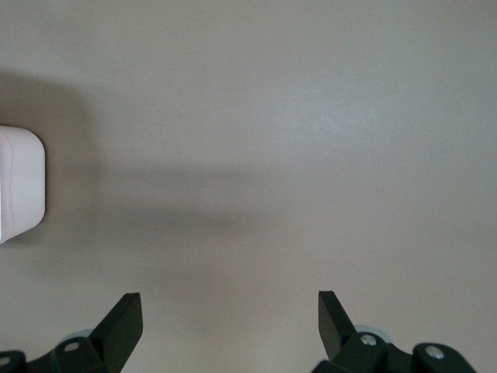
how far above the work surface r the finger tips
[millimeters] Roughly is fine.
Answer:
I'd estimate 397mm.
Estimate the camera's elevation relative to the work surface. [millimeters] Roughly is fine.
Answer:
The camera is at 548mm.
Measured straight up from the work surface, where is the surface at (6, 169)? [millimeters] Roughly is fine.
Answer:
It's 106mm up.
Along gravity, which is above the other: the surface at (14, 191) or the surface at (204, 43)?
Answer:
It's the surface at (14, 191).
